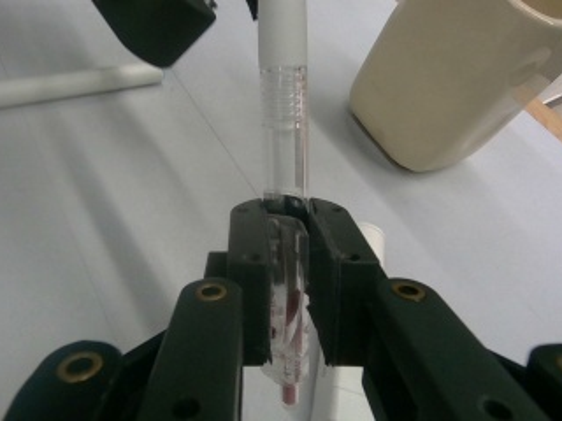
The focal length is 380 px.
Which object, point (487, 90) or point (141, 232), has more distance to the camera? Answer: point (487, 90)
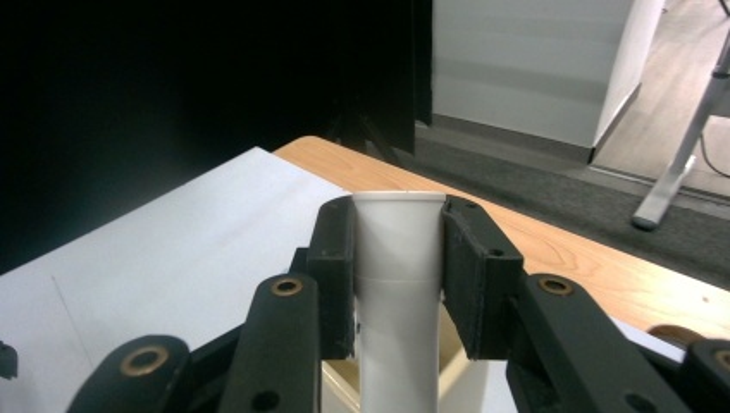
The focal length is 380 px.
Which object, point (441, 123) or point (606, 136), has more distance to the camera? Answer: point (441, 123)
